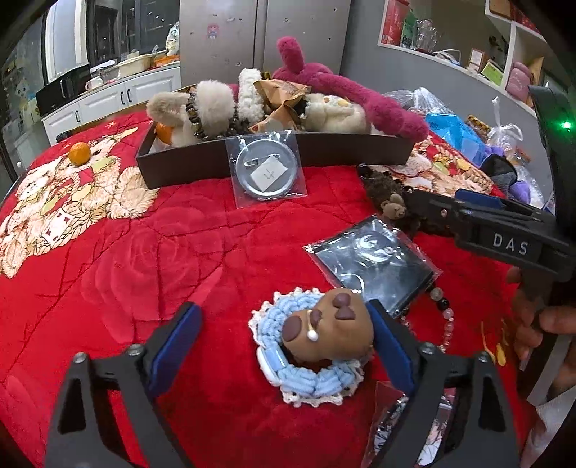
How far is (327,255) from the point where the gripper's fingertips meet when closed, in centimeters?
4.3

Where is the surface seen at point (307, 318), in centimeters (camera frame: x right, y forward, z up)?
(1.1, 9.4, -3.4)

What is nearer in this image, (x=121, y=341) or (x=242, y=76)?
(x=121, y=341)

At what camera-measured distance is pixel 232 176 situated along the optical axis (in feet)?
0.57

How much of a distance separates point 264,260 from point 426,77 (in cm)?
98.9

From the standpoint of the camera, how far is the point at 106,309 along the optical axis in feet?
0.35

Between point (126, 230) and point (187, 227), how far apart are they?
56mm

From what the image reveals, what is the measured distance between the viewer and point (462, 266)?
150mm

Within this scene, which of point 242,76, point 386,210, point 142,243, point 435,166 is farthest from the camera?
point 435,166

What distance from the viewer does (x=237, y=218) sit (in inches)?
6.52

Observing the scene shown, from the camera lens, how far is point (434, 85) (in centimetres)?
54.3

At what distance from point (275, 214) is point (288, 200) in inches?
0.80

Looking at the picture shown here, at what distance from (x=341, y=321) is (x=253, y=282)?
0.212ft

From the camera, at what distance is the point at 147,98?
111.9 cm

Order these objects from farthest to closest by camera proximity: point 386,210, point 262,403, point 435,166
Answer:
1. point 435,166
2. point 386,210
3. point 262,403

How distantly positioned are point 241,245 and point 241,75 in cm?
24.1

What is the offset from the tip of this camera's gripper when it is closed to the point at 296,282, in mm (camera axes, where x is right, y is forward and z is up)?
(9, 4, 9)

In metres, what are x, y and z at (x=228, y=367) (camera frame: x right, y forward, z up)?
(-0.028, 0.098, -0.064)

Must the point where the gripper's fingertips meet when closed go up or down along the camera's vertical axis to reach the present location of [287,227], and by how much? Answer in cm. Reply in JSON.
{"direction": "up", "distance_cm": 4.5}

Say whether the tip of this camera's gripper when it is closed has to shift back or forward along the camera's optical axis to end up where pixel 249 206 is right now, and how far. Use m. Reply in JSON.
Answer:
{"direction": "forward", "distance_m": 0.045}

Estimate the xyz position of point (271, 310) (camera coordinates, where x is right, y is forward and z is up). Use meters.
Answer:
(-0.005, 0.112, -0.036)

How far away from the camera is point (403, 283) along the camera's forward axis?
0.13 metres

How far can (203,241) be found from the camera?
149 millimetres

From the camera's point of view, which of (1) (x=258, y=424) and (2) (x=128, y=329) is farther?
(2) (x=128, y=329)

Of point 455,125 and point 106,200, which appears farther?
point 455,125

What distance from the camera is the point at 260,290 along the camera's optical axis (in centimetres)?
12.9

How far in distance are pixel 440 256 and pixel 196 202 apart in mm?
213
